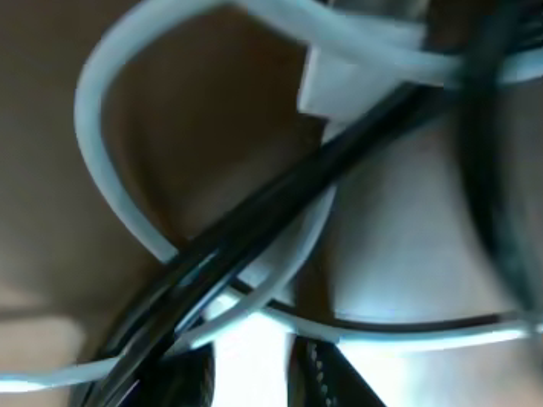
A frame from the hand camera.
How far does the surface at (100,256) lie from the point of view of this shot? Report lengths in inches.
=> 3.1 inches
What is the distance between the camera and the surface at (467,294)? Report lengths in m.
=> 0.090 meters
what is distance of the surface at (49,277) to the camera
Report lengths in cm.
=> 8.1 centimeters
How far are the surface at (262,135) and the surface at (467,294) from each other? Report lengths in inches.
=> 1.9 inches
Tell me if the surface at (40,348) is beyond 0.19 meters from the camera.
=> nope
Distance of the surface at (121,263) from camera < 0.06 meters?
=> nope
